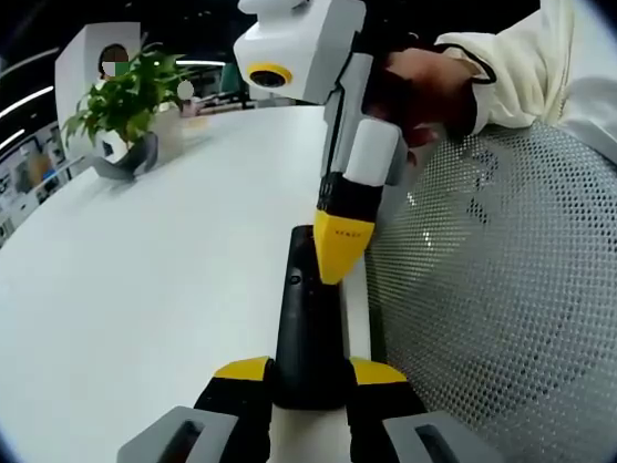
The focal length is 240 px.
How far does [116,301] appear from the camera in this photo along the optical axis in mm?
149

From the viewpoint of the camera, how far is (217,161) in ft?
1.354

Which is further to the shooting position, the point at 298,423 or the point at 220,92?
the point at 220,92

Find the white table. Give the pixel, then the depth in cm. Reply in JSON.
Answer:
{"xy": [145, 289], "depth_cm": 16.2}

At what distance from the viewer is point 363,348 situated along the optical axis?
0.394 ft

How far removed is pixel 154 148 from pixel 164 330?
1.468 ft

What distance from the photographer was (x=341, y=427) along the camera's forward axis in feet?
0.286

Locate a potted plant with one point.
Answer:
[123,106]

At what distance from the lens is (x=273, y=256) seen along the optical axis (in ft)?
0.643

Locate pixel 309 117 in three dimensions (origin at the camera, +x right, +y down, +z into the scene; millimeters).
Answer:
(3, -404, 765)

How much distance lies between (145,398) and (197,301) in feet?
0.278

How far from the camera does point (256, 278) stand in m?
0.176

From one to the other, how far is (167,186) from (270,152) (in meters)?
0.204

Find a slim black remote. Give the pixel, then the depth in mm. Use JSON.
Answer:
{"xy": [309, 322], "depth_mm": 118}

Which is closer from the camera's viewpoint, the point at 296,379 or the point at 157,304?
the point at 296,379

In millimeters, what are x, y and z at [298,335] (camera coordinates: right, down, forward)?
(-5, 53, 111)

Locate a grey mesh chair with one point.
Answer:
(500, 322)

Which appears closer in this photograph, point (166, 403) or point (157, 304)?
point (166, 403)

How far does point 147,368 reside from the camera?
0.107m

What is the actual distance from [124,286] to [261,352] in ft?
0.492

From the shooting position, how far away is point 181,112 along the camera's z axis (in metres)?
0.494
